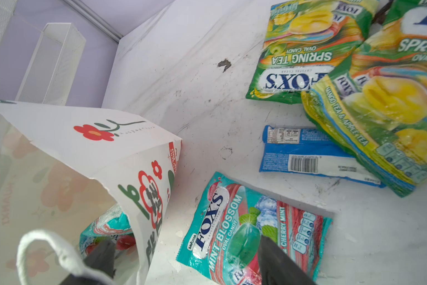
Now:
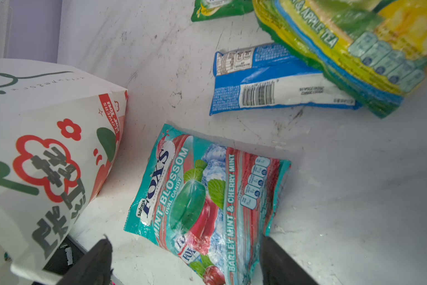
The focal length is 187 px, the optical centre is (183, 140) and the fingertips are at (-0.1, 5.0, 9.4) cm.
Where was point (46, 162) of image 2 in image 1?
[151, 194]
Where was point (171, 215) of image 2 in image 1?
[229, 251]
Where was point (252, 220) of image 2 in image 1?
[303, 262]
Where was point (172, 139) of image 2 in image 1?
[225, 186]
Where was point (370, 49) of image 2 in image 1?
[391, 152]
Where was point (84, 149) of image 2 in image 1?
[163, 187]
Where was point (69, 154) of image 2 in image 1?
[158, 190]
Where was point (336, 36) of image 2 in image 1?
[367, 140]
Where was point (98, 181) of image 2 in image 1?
[164, 214]
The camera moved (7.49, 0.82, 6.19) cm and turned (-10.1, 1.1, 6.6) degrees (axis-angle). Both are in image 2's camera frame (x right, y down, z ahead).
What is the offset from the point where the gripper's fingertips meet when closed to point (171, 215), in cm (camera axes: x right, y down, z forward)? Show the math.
Same point in image 1: (229, 251)
Lens distortion: small
With the camera's turn undone = (229, 251) rotated by (10.1, -1.1, -6.6) degrees = (231, 205)
Disparity in x = 231 − 171 = 60 px
Pixels from centre = 231 − 183 = 48 px
Depth = (focal length × move right − pixels from centre × move ahead) / disparity = (187 × 7.49 − 48 × 6.19) / 60 = (1400.63 − 297.12) / 60 = 1103.51 / 60 = 18.4 cm
Right of the camera ≈ -1.2 cm
Down from the camera ≈ 6.9 cm
From the fingertips = (right, down, depth) − fingertips = (-1.2, 6.9, 18.4) − (-0.1, 5.0, 9.4) = (-1.1, 1.9, 9.0) cm
If I closed now, would that point be between the fingertips? no
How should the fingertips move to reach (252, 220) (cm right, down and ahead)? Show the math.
Same point in image 1: (303, 262)
Lens distortion: small
With the camera's turn undone = (303, 262) rotated by (10.1, -1.1, -6.6) degrees = (298, 206)
Disparity in x = 298 − 252 = 46 px
Pixels from centre = 298 − 183 = 115 px
Depth = (focal length × move right − pixels from centre × move ahead) / disparity = (187 × 7.49 − 115 × 6.19) / 46 = (1400.63 − 711.85) / 46 = 688.78 / 46 = 15.0 cm
Right of the camera ≈ 5.6 cm
Down from the camera ≈ 6.0 cm
From the fingertips = (right, down, depth) − fingertips = (5.6, 6.0, 15.0) − (-0.1, 5.0, 9.4) = (5.7, 1.0, 5.6) cm
If I closed now, would that point be between the fingertips? no
